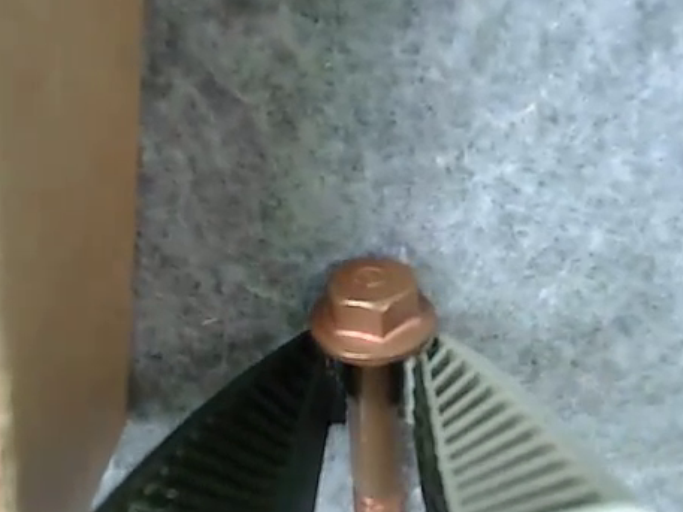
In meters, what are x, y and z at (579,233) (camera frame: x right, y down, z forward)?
(0.041, -0.004, 0.113)

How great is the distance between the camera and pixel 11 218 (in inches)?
2.51

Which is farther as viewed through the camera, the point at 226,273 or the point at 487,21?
the point at 226,273

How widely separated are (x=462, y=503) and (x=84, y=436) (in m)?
0.055

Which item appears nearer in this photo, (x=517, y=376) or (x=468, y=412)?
(x=468, y=412)

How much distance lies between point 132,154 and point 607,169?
0.246ft

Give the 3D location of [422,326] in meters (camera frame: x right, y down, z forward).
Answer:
(0.013, 0.012, 0.111)

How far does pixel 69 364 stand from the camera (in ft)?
0.289

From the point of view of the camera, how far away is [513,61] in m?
0.100

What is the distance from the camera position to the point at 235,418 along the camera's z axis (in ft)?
0.338

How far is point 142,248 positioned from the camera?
0.117 metres

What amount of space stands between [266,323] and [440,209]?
0.037 m

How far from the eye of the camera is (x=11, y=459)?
7.4 centimetres

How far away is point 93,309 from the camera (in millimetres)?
96

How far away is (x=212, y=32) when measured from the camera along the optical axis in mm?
100

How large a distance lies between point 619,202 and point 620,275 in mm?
14

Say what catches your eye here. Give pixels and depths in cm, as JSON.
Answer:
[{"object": "copper hex-head bolt", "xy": [371, 311], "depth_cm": 10.6}, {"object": "cardboard box", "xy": [53, 175], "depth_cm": 7.3}]
